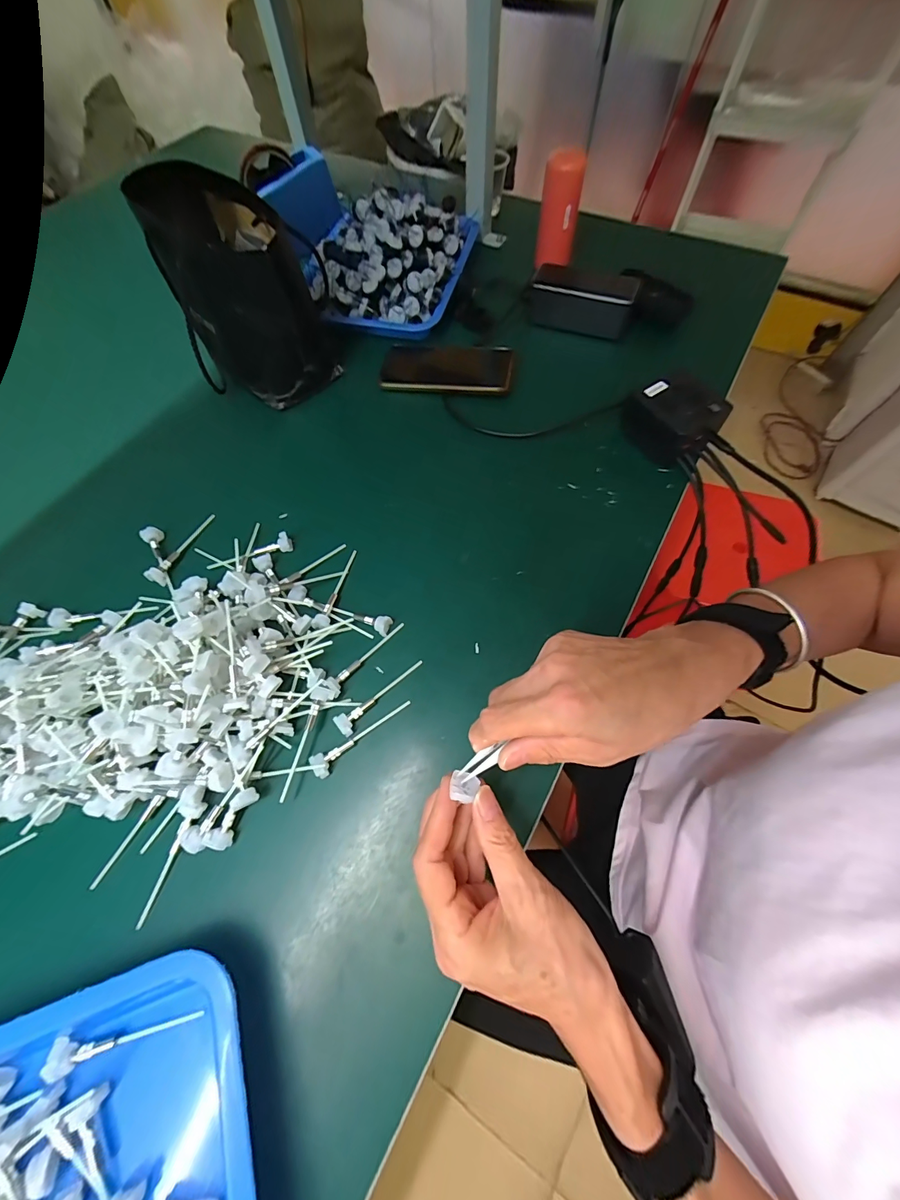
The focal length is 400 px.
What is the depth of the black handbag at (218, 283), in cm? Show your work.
Edge pixels: (178, 159), (288, 407)
Physical size ≈ 30.4 cm
Size in pixels = √((288 - 178)² + (407 - 159)²) = 271 px
Distance from the camera = focal length · physical size / size in pixels = 400 · 30.4 / 271 = 44.9 cm
